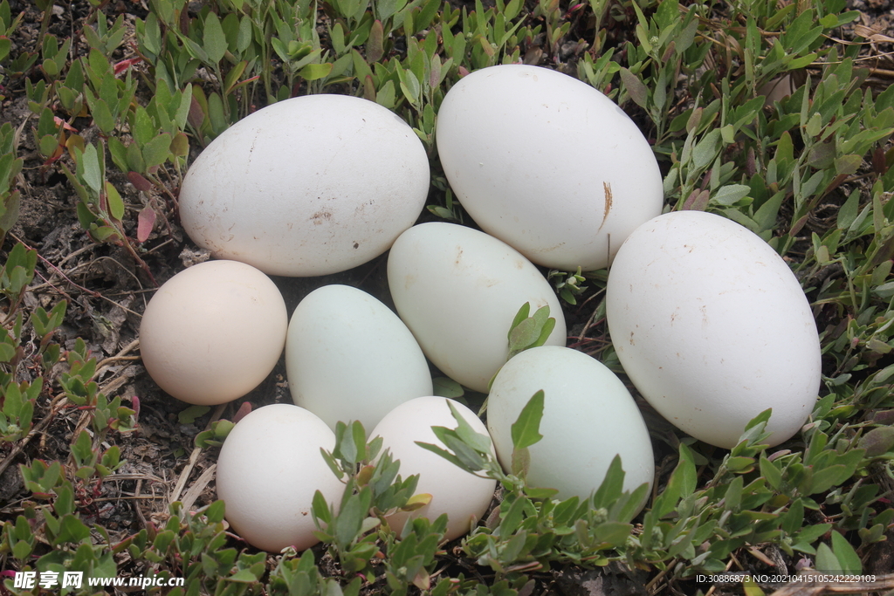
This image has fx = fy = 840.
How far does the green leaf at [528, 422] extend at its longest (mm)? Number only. 20
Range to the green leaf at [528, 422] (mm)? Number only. 265
